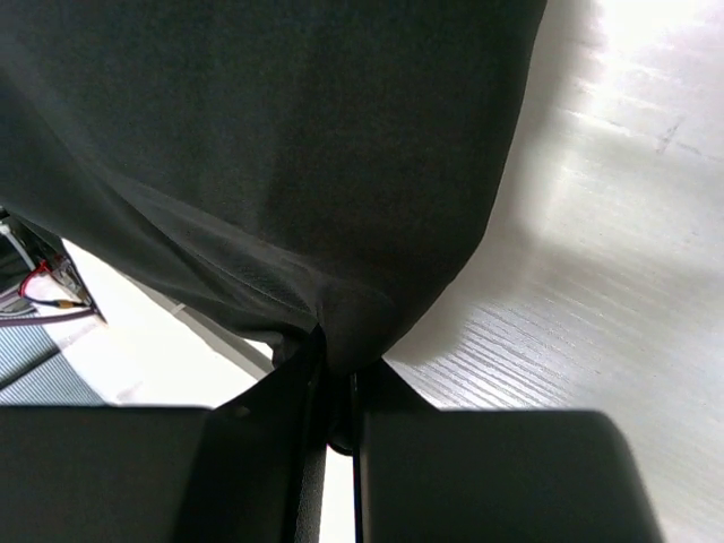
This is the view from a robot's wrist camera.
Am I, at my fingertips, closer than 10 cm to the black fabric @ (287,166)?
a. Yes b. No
a

